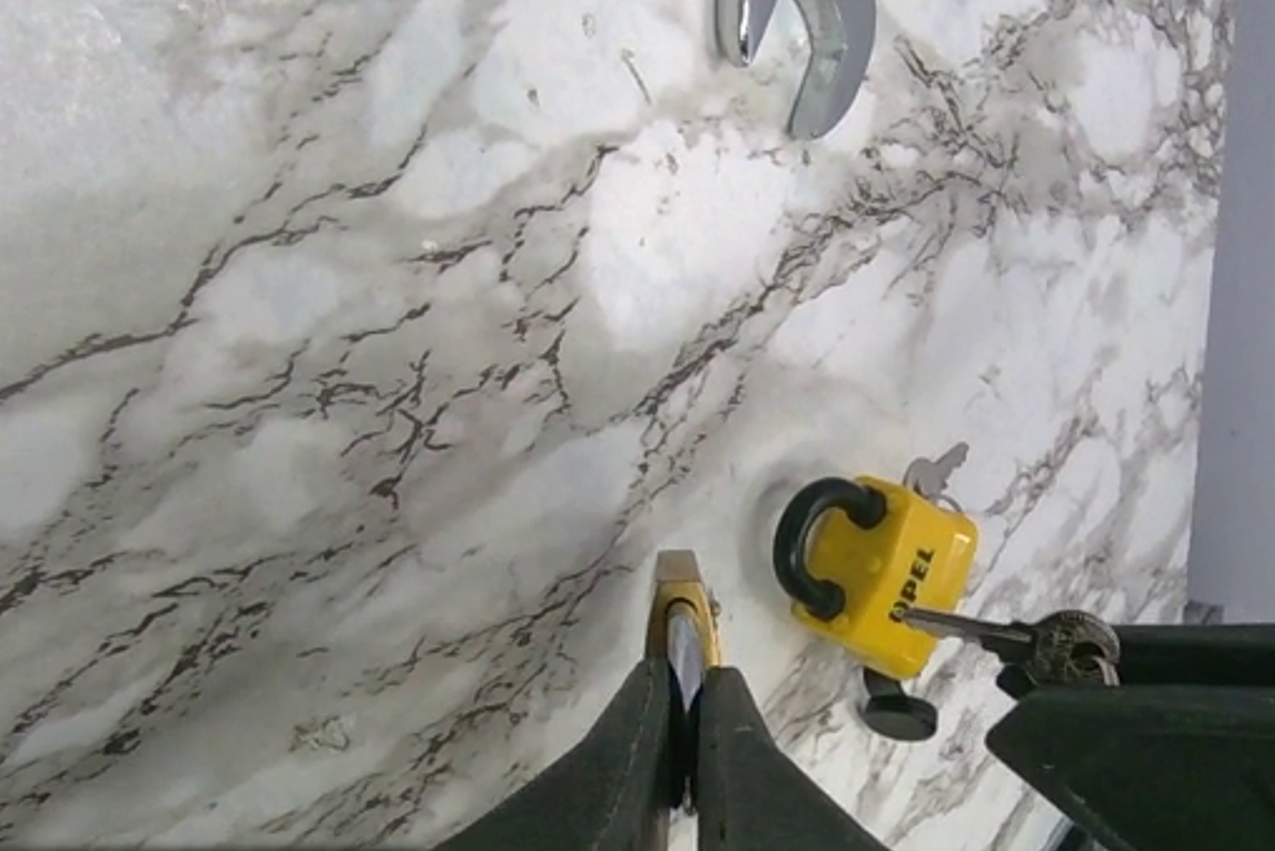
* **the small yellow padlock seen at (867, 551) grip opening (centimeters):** 4.3
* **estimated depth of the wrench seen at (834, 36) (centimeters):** 22.0
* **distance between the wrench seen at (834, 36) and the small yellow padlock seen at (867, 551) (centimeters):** 12.2
